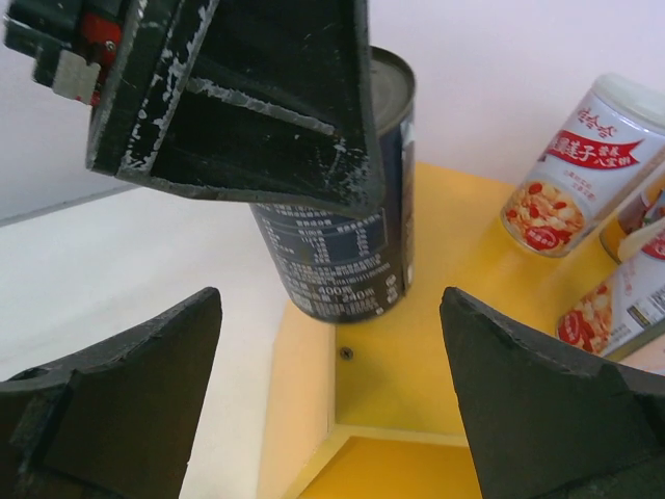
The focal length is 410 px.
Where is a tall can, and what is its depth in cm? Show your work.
Location: (608, 146)
Opposite edges: (552, 139), (627, 195)
Size in the image = sqrt((627 - 552)**2 + (195 - 139)**2) = 94 px
Real size ~ 6.2 cm
Depth = focal length * real size / size in the image = 410 * 6.2 / 94 = 27.0 cm
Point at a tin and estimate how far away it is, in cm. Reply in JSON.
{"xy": [617, 319], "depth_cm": 22.1}
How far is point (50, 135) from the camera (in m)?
0.63
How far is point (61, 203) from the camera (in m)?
0.71
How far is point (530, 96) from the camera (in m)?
0.52
